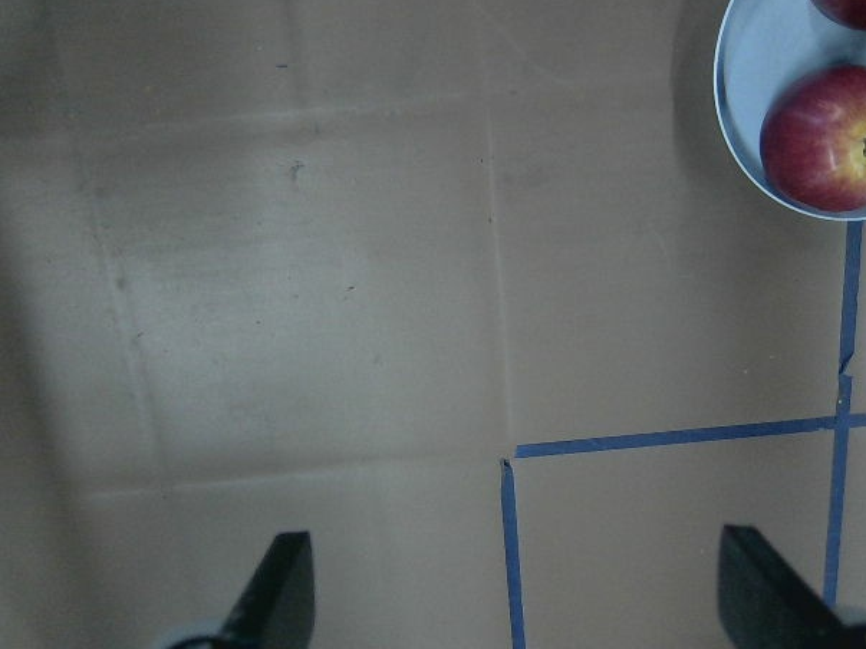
To get the tool pointing straight at the plate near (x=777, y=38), which way do I go and by how much in m? Roughly is fine.
Answer: 0.17 meters right; 0.19 meters up
In the approach direction, what's the distance between the fingertips and the plate in m? Roughly is fine.
Answer: 0.25 meters
